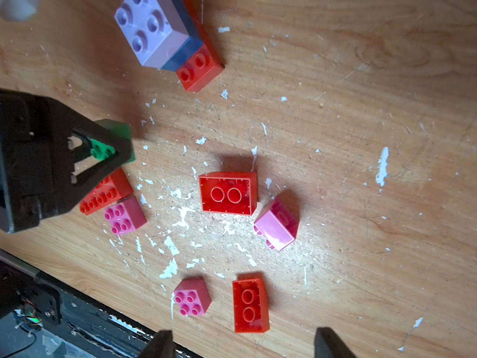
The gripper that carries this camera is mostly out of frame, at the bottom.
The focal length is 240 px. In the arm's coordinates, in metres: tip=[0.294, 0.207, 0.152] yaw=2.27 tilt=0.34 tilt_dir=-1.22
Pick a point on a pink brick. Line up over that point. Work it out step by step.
Pink brick: at (125, 216)
Going straight down, the gripper lands at: (289, 225)
Offset right in the picture ≈ -0.178 m
Offset up in the picture ≈ -0.019 m, after correcting for the viewing angle (in raw pixels, the point is above the landing spot)
Picture right, in the arm's axes = (cos(yaw), sin(yaw)) = (cos(2.27), sin(2.27)) = (-0.644, 0.765)
Picture up, in the arm's axes = (-sin(yaw), cos(yaw)) = (-0.765, -0.644)
Move = offset right × picture right + offset up × picture up = -0.178 × (-0.644, 0.765) + (-0.019) × (-0.765, -0.644) = (0.129, -0.124) m
Target = tip + move = (0.294, 0.207) + (0.129, -0.124) = (0.423, 0.083) m
Distance to move = √(0.129² + (-0.124)²) = 0.179 m
Lined up before moving (within 0.02 m)? 0.179 ≥ 0.02, so no
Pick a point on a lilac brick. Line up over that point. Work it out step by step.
Lilac brick: at (276, 224)
Going straight down, the gripper lands at: (289, 225)
Offset right in the picture ≈ -0.009 m
Offset up in the picture ≈ 0.001 m
Picture right, in the arm's axes = (cos(yaw), sin(yaw)) = (cos(2.27), sin(2.27)) = (-0.644, 0.765)
Picture up, in the arm's axes = (-sin(yaw), cos(yaw)) = (-0.765, -0.644)
Move = offset right × picture right + offset up × picture up = -0.009 × (-0.644, 0.765) + 0.001 × (-0.765, -0.644) = (0.005, -0.008) m
Target = tip + move = (0.294, 0.207) + (0.005, -0.008) = (0.299, 0.199) m
Distance to move = √(0.005² + (-0.008)²) = 0.009 m
Lined up before moving (within 0.02 m)? 0.009 < 0.02, so yes
